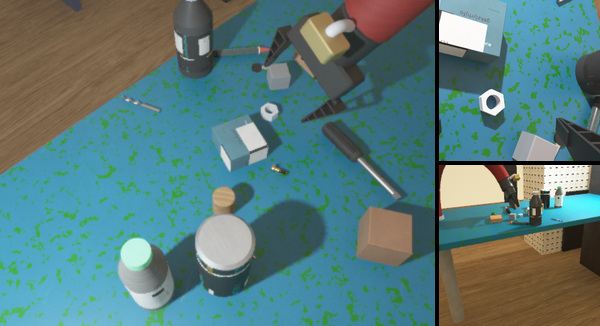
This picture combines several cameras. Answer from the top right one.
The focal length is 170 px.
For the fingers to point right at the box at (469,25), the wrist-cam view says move up.
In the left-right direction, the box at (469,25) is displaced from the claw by 2.9cm to the left.
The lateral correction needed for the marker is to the right.
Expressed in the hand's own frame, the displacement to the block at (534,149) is 3.7cm to the right, 3.7cm down and 2.0cm forward.
